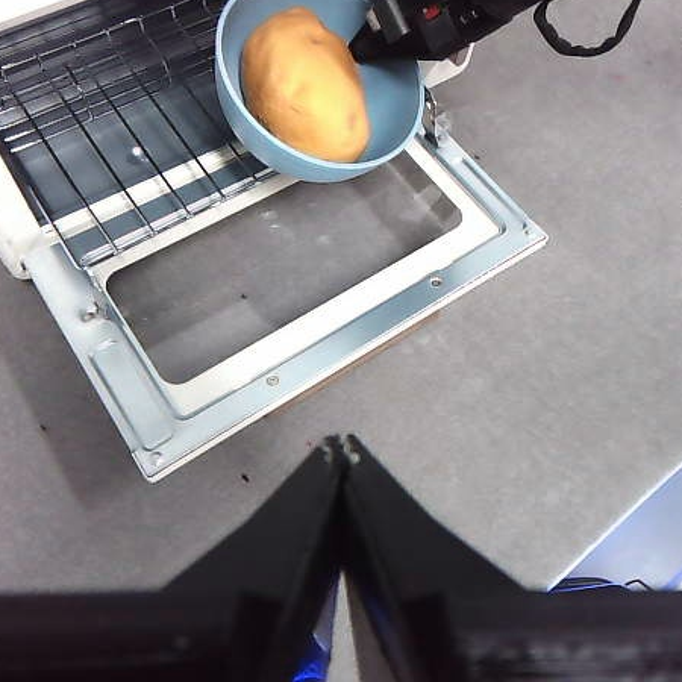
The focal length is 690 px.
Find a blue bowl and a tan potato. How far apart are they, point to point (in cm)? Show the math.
Blue bowl: pixel (391, 82), depth ≈ 43.2 cm
Tan potato: pixel (300, 75), depth ≈ 39.7 cm
Offset across the image ≈ 5.6 cm
Depth offset = 43.2 − 39.7 = 3.5 cm
Distance = √(offset across the image² + depth offset²) = √(5.6² + 3.5²) = 6.6 cm
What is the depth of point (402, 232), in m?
0.501
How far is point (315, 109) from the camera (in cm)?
40.0
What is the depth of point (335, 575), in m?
0.113
